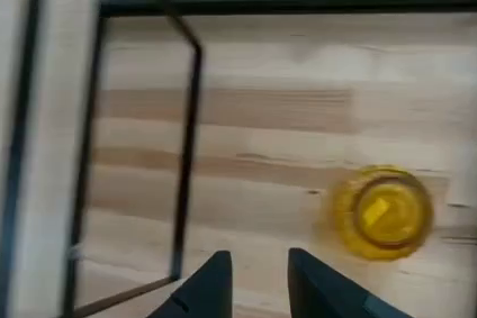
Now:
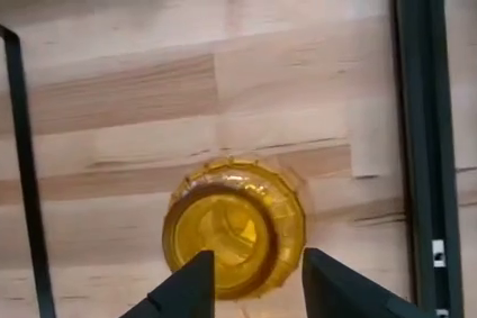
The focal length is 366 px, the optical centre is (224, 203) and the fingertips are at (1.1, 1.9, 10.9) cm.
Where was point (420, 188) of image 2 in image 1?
out of view
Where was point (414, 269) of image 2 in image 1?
out of view
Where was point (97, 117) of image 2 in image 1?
[252, 119]
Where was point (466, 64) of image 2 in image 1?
out of view
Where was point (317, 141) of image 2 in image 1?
[423, 170]
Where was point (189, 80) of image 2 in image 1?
[330, 106]
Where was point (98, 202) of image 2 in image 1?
[238, 183]
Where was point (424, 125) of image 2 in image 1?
out of view
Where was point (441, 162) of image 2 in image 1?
out of view
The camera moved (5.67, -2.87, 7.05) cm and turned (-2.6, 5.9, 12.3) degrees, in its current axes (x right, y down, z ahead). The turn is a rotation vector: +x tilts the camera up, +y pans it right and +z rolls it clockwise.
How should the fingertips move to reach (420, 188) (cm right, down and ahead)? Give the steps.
Match in image 1: out of view, so can't triangulate
Depth by eye ≈ 19.1 cm
Right of the camera = (x - centre x) * depth / focal length = (420 - 224) * 19.1 / 366 = 10.2 cm
Down from the camera = (y - centre y) * depth / focal length = (188 - 203) * 19.1 / 366 = -0.8 cm
Offset = (right, down, depth) - fingertips = (10.2, -0.8, 19.1) - (1.1, 1.9, 10.9) = (9.1, -2.7, 8.2) cm
If I closed now, would that point be between the fingertips? no
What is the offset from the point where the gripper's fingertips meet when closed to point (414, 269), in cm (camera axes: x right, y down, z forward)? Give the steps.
Match in image 1: out of view, so can't triangulate
Depth by eye ≈ 20.3 cm
Right of the camera = (x - centre x) * depth / focal length = (414 - 224) * 20.3 / 366 = 10.5 cm
Down from the camera = (y - centre y) * depth / focal length = (269 - 203) * 20.3 / 366 = 3.7 cm
Offset = (right, down, depth) - fingertips = (10.5, 3.7, 20.3) - (1.1, 1.9, 10.9) = (9.4, 1.8, 9.4) cm
If I closed now, would that point be between the fingertips? no
